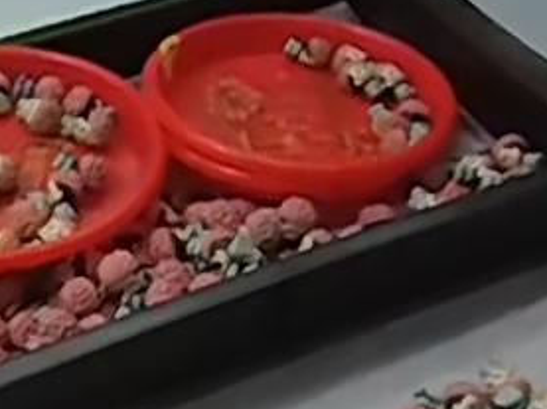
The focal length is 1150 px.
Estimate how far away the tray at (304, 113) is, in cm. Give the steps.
Opposite edges: (143, 91), (457, 117)
Real size ≈ 18.5 cm
Apparent size = √((457 - 143)² + (117 - 91)²) = 315 px
Depth = focal length × real size / apparent size = 1150 × 18.5 / 315 = 67.5 cm
